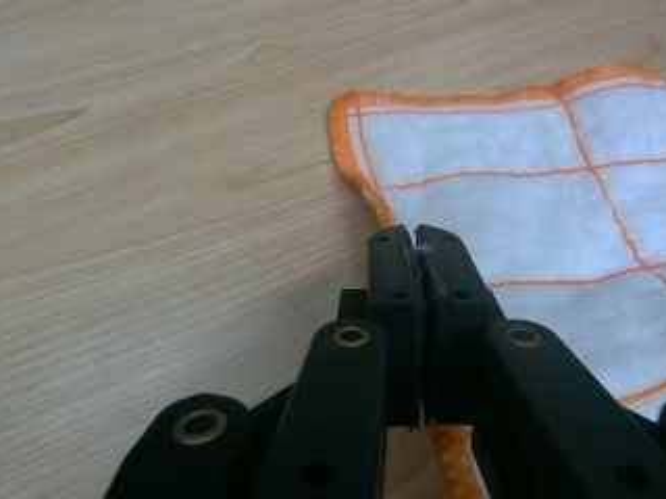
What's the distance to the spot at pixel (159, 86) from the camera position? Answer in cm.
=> 17.9 centimeters.
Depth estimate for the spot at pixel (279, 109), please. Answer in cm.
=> Close to 17.5 centimeters.
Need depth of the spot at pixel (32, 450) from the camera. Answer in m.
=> The spot at pixel (32, 450) sits about 0.115 meters away.
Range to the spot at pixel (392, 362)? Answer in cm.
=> It's roughly 8.0 centimeters from the lens.
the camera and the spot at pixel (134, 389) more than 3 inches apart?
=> yes
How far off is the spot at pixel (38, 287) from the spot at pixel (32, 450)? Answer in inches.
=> ~1.8 inches
